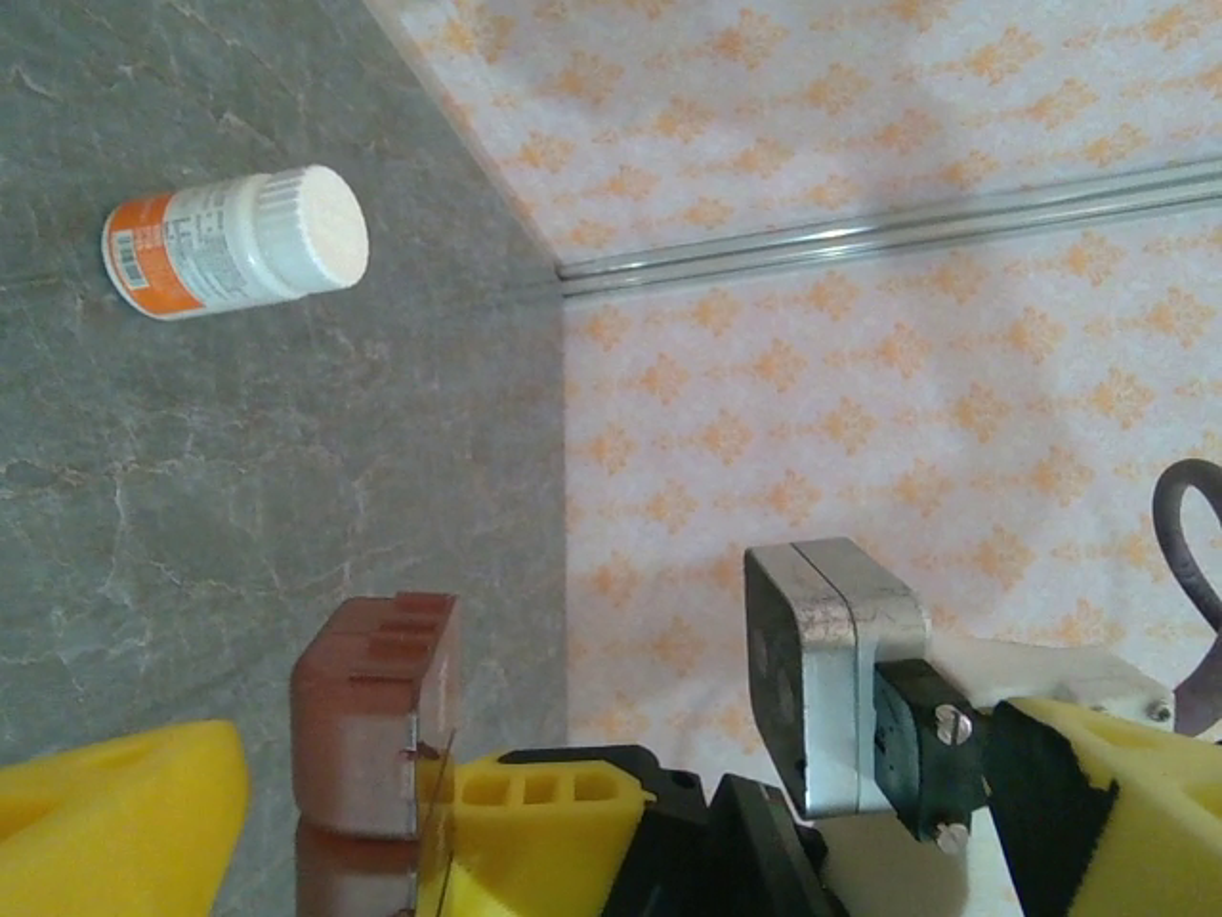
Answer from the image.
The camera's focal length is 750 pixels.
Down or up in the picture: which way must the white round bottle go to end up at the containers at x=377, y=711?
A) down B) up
A
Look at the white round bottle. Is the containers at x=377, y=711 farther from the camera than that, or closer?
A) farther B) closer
B
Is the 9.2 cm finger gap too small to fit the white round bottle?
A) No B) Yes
A
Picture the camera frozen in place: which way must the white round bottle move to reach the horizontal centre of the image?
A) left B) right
B
